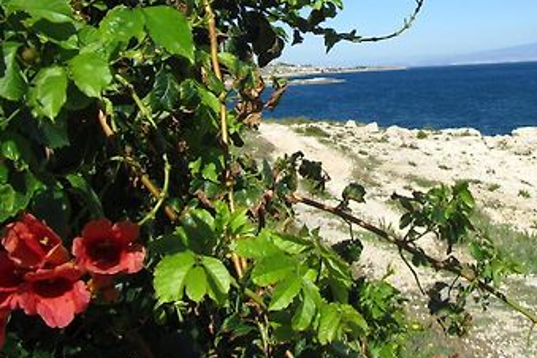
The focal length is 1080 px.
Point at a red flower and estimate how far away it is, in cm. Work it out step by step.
Position in the image: (108, 247)
Opposite edges: (72, 246), (144, 251)
Span in pixels = sqrt((144 - 72)^2 + (251 - 246)^2) = 72 px
Real span ≈ 6.5 cm
Distance from the camera = focal length * real span / span in pixels = 1080 * 6.5 / 72 = 97.5 cm
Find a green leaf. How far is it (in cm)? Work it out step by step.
Position in the image: (41, 5)
Opposite edges: (8, 0), (72, 11)
Span in pixels = sqrt((72 - 8)^2 + (11 - 0)^2) = 65 px
Real span ≈ 5.4 cm
Distance from the camera = focal length * real span / span in pixels = 1080 * 5.4 / 65 = 89.7 cm
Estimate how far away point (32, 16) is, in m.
0.913
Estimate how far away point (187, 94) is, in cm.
103.0
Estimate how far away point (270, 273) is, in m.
0.950
